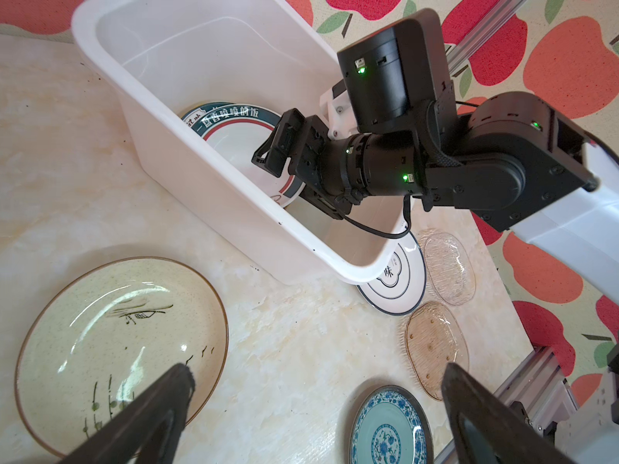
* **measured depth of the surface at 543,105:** 7 in.
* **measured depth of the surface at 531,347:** 24 in.
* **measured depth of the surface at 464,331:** 21 in.
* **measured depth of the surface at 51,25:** 14 in.
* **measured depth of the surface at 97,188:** 13 in.
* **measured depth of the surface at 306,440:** 13 in.
